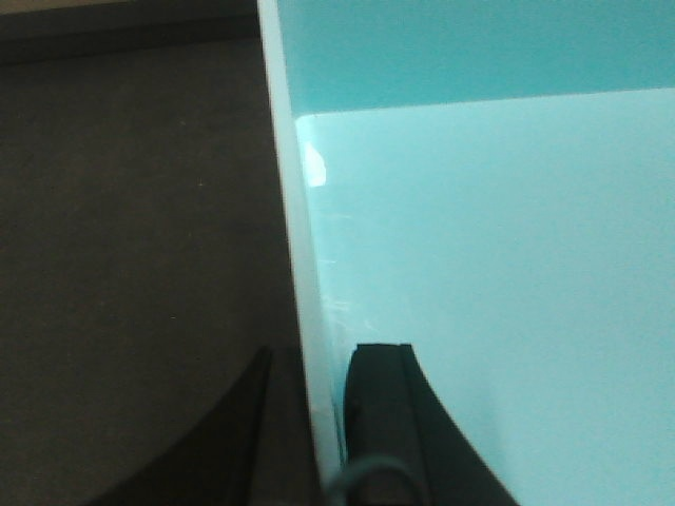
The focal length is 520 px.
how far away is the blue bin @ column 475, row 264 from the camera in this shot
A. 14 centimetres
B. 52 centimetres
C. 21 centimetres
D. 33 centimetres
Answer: C
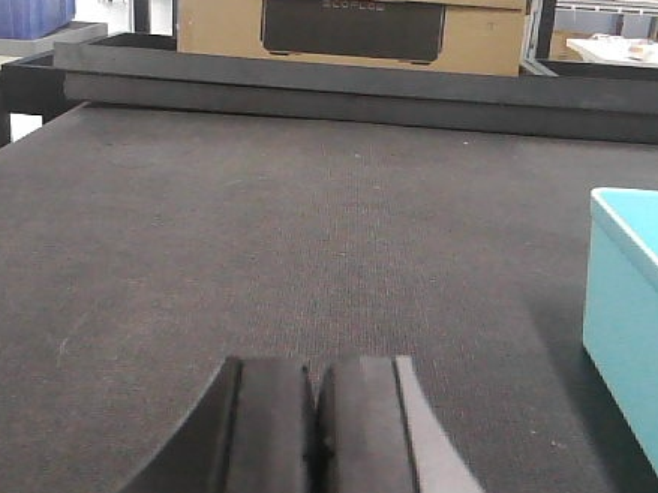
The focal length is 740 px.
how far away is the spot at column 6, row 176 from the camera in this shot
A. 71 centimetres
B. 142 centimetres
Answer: A
